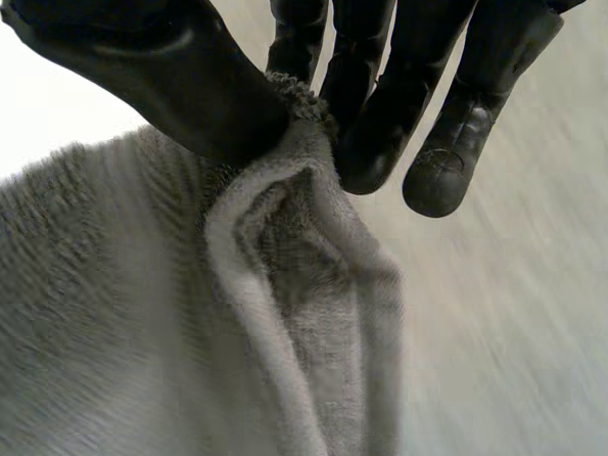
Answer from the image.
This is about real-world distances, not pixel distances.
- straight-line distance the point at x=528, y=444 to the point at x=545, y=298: 0.227m
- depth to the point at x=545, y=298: 0.563m
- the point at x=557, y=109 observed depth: 0.520m
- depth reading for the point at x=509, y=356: 0.587m
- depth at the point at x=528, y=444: 0.600m
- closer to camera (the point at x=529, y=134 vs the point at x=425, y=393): The point at x=529, y=134
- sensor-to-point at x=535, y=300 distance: 0.566m
